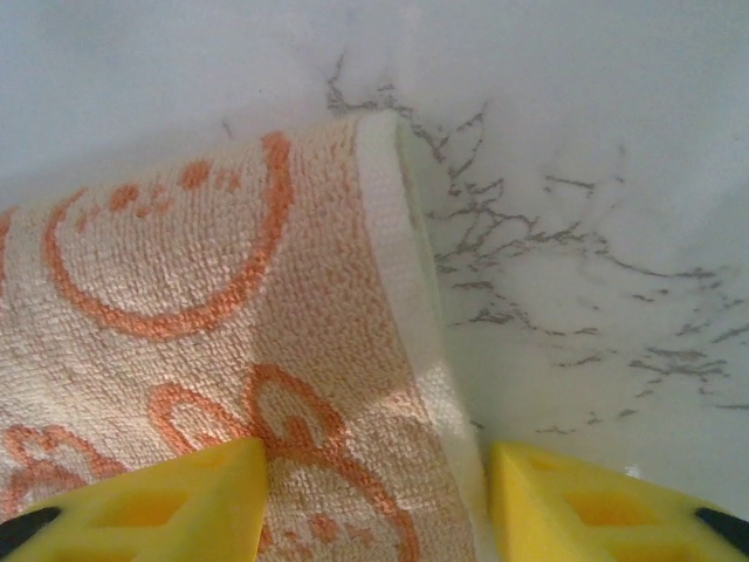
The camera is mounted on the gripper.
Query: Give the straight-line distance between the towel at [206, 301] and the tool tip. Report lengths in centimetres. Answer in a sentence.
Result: The gap from the gripper tips to the towel is around 4.6 centimeters.
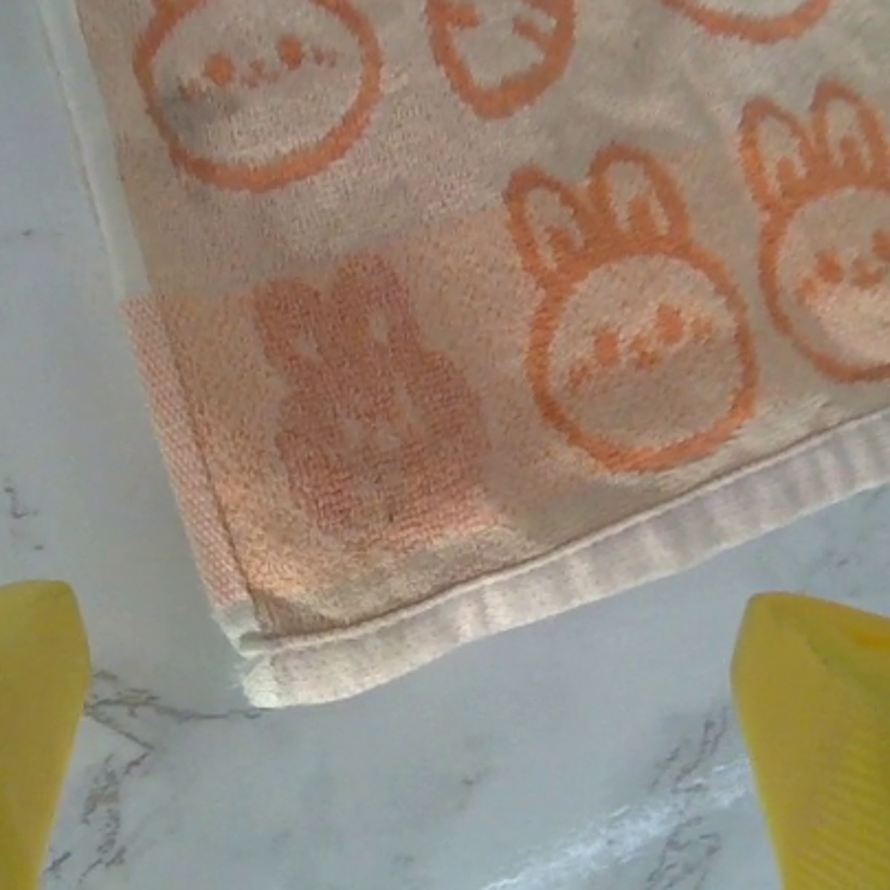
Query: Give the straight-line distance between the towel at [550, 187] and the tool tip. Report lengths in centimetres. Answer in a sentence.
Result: The gap from the gripper tips to the towel is around 11.8 centimeters.
